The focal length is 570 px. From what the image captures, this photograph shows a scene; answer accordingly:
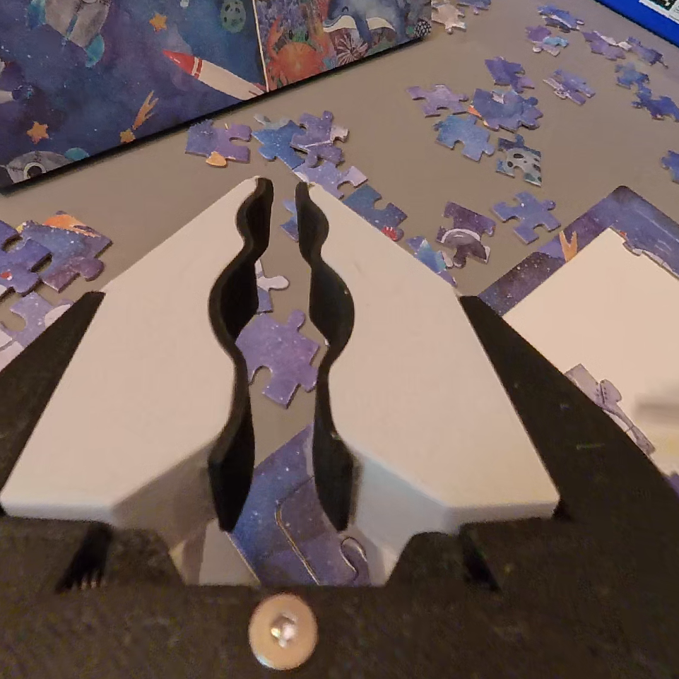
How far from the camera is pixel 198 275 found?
0.319 ft

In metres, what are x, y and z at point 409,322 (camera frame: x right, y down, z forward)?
(0.010, -0.004, 0.092)

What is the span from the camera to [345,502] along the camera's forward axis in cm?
8.2

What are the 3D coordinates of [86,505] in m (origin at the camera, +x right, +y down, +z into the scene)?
(-0.029, 0.018, 0.066)

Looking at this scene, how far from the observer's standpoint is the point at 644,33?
473mm

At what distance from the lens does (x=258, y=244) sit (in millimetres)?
106

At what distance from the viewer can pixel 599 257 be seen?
0.309 m

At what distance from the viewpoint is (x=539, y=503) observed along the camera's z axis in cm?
7.1

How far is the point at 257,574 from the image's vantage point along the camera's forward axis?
18.9cm

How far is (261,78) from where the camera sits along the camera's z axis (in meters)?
0.287

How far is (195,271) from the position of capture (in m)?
0.098
